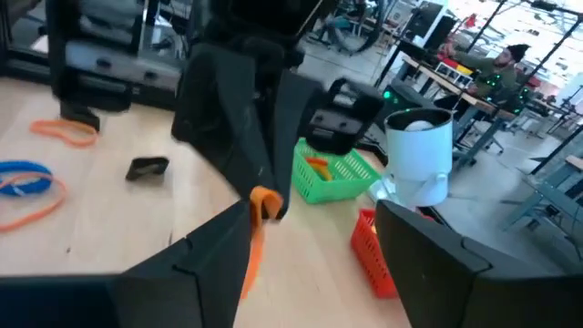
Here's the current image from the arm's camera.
> Forward gap along the approach axis between gripper tips and the blue strip seen at x=41, y=183, in m? A rough figure will do.
0.18 m
> Forward gap along the approach axis between gripper tips and the small green plastic basket seen at x=326, y=188, in m? A rough figure will do.
0.31 m
> Relative to my gripper, is the small green plastic basket seen at x=326, y=188 on the left or the right?
right
> Does the end effector need a leftward or rightward shift to align with the blue strip seen at x=41, y=183?
left
